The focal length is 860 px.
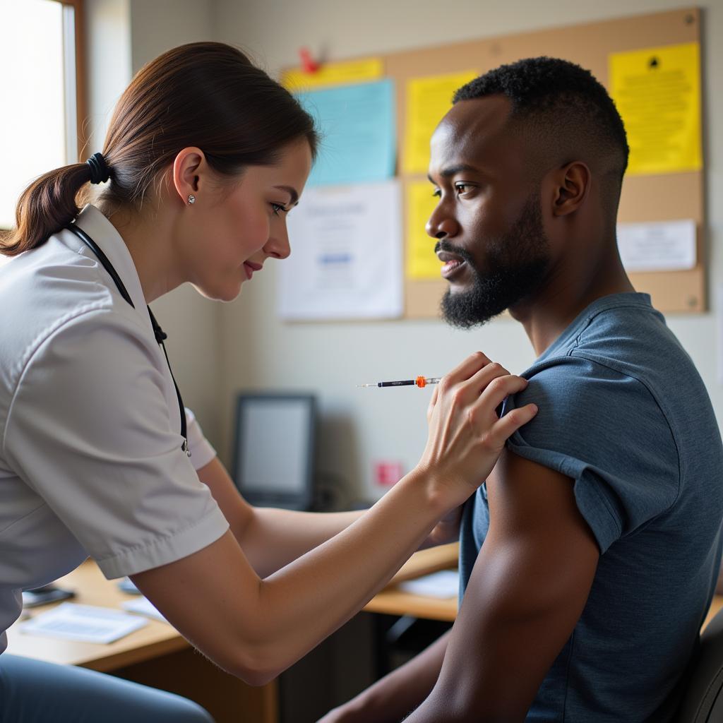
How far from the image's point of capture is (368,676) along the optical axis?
2.67 meters

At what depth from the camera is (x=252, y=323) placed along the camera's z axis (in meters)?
2.79

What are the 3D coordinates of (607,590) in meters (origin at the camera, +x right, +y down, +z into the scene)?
(0.28, 0.26, 0.99)

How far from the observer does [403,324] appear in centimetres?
252

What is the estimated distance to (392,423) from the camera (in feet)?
8.39

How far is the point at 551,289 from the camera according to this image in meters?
1.21

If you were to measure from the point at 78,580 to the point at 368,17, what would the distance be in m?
1.77

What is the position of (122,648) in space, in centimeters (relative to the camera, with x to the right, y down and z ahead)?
(-44, 53, 158)

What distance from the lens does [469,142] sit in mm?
1201

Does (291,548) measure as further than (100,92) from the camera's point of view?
No

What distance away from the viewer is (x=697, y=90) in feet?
6.91

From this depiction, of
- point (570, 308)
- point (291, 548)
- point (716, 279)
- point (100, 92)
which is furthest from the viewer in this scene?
point (100, 92)

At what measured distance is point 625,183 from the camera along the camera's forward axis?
87.2 inches

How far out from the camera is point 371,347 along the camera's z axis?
258cm

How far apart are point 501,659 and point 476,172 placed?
65 cm

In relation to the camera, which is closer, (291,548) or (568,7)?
(291,548)

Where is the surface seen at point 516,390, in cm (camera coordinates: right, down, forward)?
(18, 3, 100)

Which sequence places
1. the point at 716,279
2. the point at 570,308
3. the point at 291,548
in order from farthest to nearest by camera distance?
1. the point at 716,279
2. the point at 291,548
3. the point at 570,308

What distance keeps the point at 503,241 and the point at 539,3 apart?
1393 mm

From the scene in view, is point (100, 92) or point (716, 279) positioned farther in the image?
point (100, 92)

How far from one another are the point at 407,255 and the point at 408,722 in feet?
5.54

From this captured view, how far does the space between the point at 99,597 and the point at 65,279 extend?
3.82 ft

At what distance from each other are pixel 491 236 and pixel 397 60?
4.83 feet
